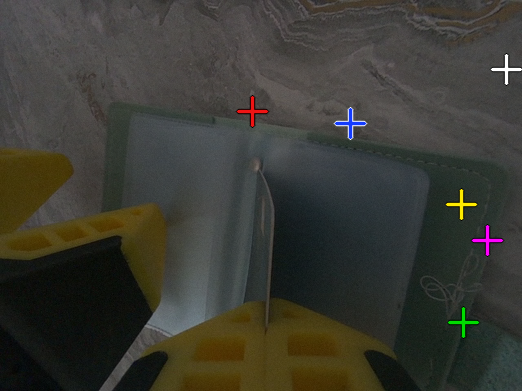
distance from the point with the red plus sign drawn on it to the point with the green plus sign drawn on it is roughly ninety-nine millimetres
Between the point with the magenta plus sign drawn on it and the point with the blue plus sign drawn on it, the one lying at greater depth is the point with the blue plus sign drawn on it.
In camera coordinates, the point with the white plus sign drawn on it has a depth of seventy-eight millimetres.
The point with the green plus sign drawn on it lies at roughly eighty-seven millimetres from the camera.
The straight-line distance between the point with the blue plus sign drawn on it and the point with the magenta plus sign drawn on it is fifty-one millimetres.
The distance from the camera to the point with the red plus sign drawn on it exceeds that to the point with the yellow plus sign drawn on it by forty-two millimetres.
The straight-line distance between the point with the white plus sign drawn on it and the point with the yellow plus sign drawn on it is thirty-five millimetres.
